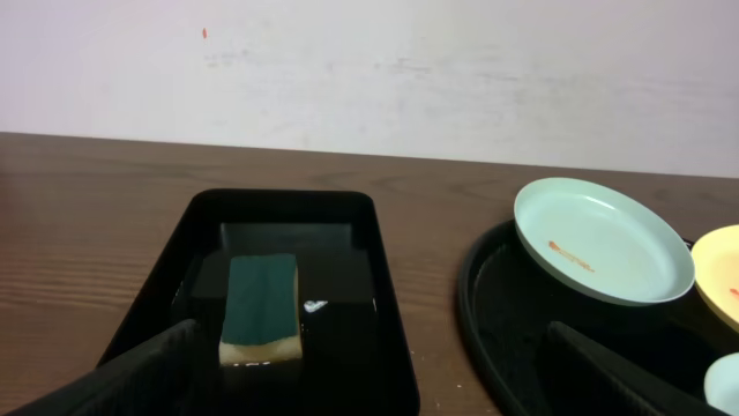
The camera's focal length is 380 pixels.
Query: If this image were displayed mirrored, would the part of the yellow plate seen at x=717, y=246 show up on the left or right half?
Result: Left
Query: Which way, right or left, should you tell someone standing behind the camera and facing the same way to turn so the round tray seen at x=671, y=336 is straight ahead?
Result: Right
